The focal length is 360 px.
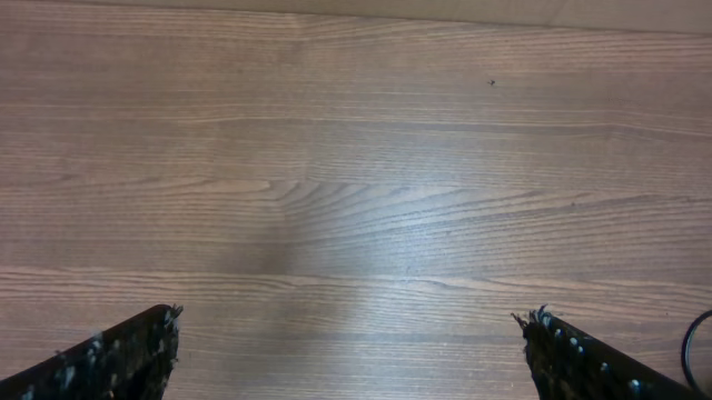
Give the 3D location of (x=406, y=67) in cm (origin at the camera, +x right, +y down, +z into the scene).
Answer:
(7.1, -19.5, 52.3)

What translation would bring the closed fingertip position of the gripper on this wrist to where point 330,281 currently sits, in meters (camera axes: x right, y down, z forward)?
(-0.034, 0.070, 0.370)

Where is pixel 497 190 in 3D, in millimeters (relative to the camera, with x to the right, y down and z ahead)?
(192, -15, 497)

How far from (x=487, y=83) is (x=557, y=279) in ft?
0.951

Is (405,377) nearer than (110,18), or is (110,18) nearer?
(405,377)

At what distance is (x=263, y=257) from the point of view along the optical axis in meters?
0.467

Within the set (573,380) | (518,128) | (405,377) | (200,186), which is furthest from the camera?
(518,128)

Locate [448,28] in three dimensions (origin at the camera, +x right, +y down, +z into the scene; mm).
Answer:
(136, -259, 537)

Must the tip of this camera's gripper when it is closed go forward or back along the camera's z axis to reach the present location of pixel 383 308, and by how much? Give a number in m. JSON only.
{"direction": "forward", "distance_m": 0.367}

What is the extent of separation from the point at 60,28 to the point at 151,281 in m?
0.390

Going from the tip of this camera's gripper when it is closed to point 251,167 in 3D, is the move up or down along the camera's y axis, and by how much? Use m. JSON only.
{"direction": "up", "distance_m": 0.080}

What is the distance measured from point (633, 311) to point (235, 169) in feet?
1.852

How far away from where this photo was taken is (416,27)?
53.5 cm

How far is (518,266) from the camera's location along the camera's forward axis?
479mm

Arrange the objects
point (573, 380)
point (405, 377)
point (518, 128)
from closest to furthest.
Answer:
1. point (573, 380)
2. point (405, 377)
3. point (518, 128)

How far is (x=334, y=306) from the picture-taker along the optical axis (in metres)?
0.460

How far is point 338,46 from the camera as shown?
524mm

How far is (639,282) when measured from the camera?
19.00 inches

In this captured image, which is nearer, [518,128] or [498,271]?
[498,271]

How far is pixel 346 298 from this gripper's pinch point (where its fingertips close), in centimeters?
37.8

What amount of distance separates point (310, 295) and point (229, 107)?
280mm

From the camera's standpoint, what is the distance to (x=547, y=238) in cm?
48.8

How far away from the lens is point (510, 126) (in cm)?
51.4

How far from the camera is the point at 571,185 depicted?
1.649ft

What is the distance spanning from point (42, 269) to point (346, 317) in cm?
38.9

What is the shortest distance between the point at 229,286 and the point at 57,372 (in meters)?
0.422

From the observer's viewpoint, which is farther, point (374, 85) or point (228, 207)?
point (374, 85)
